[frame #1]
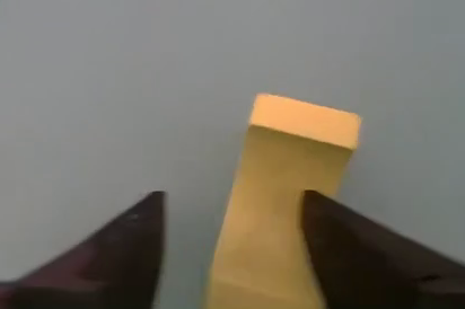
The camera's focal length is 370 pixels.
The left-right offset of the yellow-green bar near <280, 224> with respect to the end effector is 0.012 m right.
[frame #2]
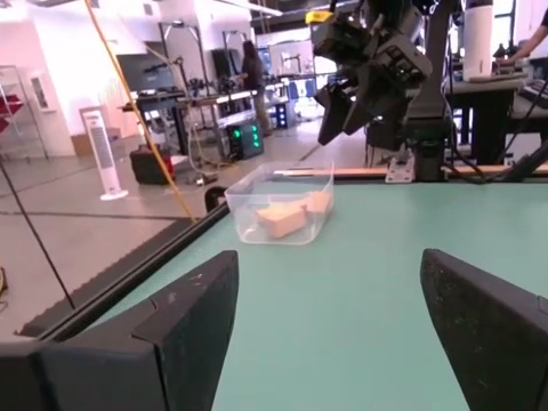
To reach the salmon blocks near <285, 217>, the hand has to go left.
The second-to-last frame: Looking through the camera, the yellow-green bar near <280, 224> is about 0.101 m away.
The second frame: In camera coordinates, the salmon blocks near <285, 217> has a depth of 0.532 m.
